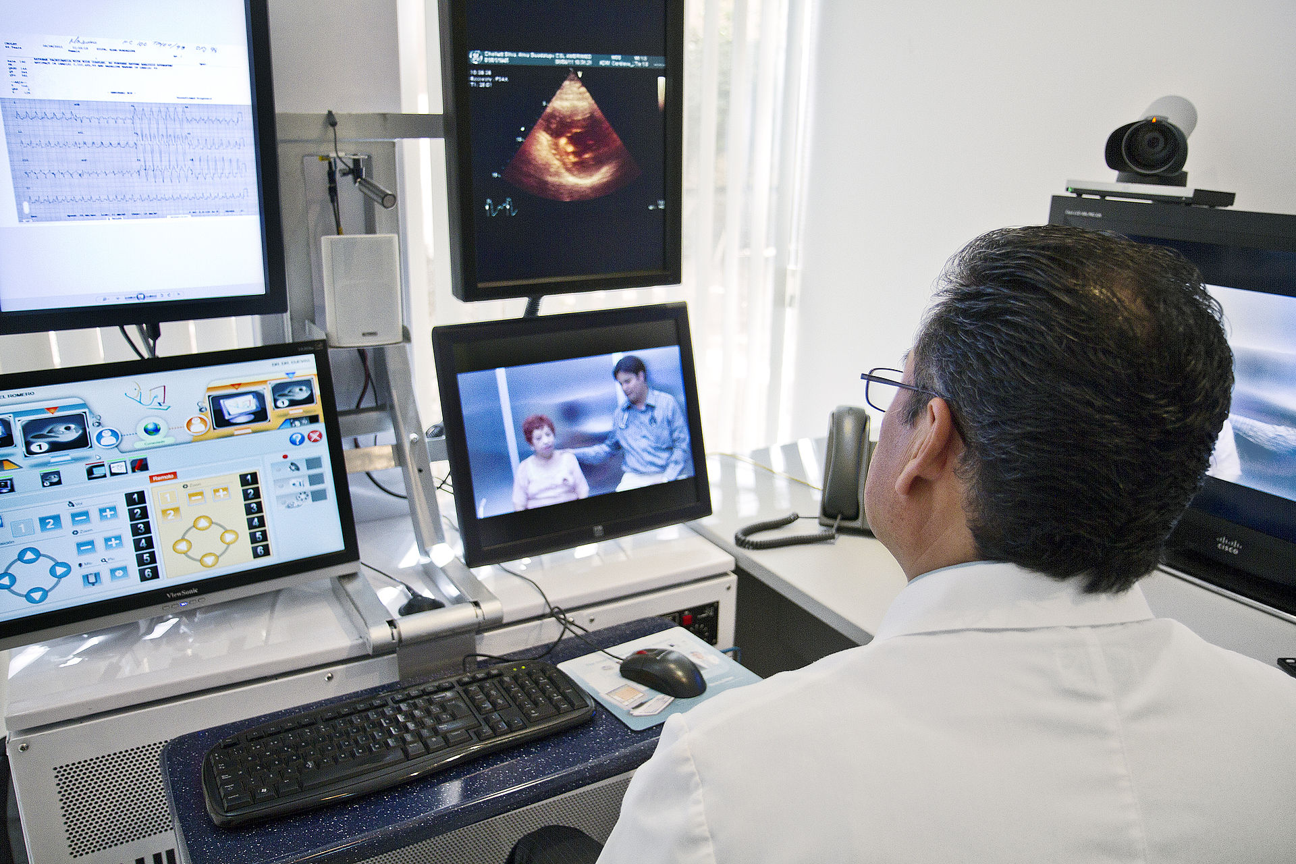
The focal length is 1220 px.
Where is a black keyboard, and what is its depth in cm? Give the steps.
Position in the image: (385, 738)
Opposite edges: (202, 789), (580, 688)
Span in pixels = √((580 - 202)² + (789 - 688)²) = 391 px
Physical span ≈ 43.3 cm
Depth = focal length · physical span / span in pixels = 1220 · 43.3 / 391 = 135.1 cm
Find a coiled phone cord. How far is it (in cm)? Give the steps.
Position in the image: (781, 542)
Opposite edges: (734, 538), (836, 530)
Span in pixels = √((836 - 734)² + (538 - 530)²) = 102 px
Physical span ≈ 15.3 cm
Depth = focal length · physical span / span in pixels = 1220 · 15.3 / 102 = 183.0 cm
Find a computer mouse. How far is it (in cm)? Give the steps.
Position in the image: (664, 672)
Opposite edges: (621, 661), (705, 684)
Span in pixels = √((705 - 621)² + (684 - 661)²) = 87 px
Physical span ≈ 10.6 cm
Depth = focal length · physical span / span in pixels = 1220 · 10.6 / 87 = 148.6 cm
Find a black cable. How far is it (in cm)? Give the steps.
Position in the image: (559, 614)
Opposite edges: (498, 563), (618, 661)
Span in pixels = √((618 - 498)² + (661 - 563)²) = 155 px
Physical span ≈ 20.6 cm
Depth = focal length · physical span / span in pixels = 1220 · 20.6 / 155 = 162.1 cm
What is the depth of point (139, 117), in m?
1.470
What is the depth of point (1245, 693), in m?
1.028
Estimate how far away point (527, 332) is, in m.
1.667
